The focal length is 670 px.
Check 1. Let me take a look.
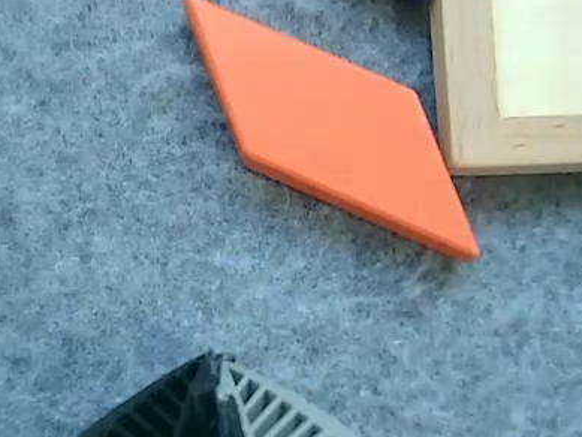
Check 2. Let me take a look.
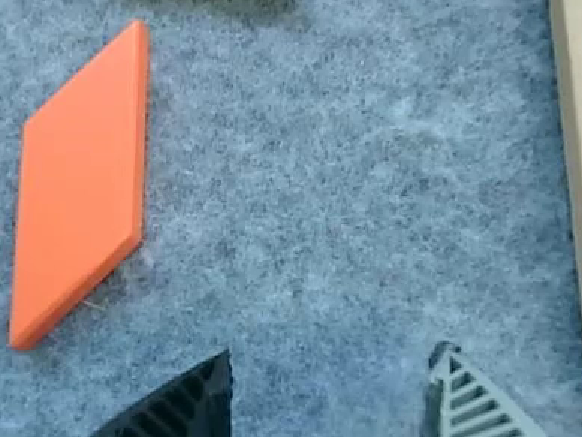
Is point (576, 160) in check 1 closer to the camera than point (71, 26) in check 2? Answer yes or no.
yes
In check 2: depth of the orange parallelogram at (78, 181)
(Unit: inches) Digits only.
5.5
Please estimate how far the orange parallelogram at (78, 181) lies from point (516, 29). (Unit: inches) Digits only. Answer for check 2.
3.8
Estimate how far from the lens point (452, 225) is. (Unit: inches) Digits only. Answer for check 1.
5.0
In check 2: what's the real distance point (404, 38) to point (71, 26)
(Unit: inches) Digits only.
3.0
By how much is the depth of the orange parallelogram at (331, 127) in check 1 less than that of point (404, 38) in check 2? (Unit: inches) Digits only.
0.8
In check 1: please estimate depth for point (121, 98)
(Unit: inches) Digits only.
5.4
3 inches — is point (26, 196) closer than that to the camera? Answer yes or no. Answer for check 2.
no
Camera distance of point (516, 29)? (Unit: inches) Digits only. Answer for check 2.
5.8
